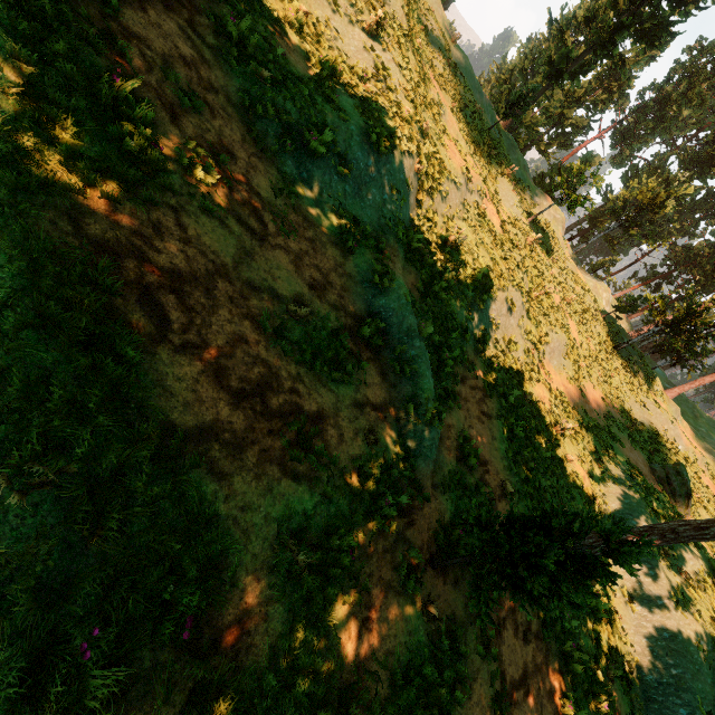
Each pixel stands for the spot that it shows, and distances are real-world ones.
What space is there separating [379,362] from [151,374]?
516cm

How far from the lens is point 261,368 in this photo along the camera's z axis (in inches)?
213

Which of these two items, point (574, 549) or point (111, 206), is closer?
point (111, 206)

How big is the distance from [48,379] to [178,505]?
1.72 meters

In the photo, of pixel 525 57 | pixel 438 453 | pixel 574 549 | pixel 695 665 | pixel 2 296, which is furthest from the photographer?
pixel 525 57

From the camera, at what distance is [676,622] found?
11.8 metres

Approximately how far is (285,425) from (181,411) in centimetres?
160

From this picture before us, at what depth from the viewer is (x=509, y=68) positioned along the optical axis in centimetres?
4950

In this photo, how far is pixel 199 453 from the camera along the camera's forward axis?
13.7ft

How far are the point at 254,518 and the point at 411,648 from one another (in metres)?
3.87

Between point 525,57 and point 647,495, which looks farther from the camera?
point 525,57

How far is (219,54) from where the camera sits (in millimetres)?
7371

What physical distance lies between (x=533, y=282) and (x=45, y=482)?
2061 cm

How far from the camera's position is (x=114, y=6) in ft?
17.9

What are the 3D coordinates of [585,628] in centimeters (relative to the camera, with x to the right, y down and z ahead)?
(655, 777, 1025)

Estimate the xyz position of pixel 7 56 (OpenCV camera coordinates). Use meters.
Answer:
(-3.74, -3.21, 3.82)

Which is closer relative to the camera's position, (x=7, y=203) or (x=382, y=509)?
(x=7, y=203)

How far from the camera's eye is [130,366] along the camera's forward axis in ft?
12.3

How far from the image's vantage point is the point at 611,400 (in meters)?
23.8

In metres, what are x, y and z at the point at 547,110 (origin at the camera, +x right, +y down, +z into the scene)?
(22.86, -29.70, 42.91)

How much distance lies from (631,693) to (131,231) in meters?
17.1

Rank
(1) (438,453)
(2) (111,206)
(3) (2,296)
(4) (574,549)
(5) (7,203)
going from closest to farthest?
(3) (2,296) < (5) (7,203) < (2) (111,206) < (4) (574,549) < (1) (438,453)

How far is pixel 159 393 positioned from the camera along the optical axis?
4.00 metres
